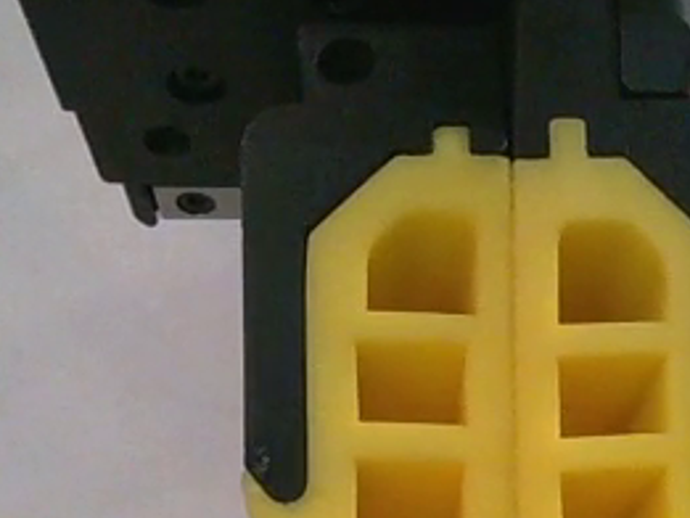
distance camera the surface at (x=239, y=487)
(in mm)
Answer: 364 mm
depth from camera for the surface at (x=128, y=321)
(in mm)
Answer: 443 mm
What is the Euclidean distance between the surface at (x=128, y=321) and the surface at (x=33, y=236), in mm?
Answer: 92 mm
Between the surface at (x=379, y=270) and the surface at (x=519, y=294), what's the distance, in mm?
Answer: 15 mm
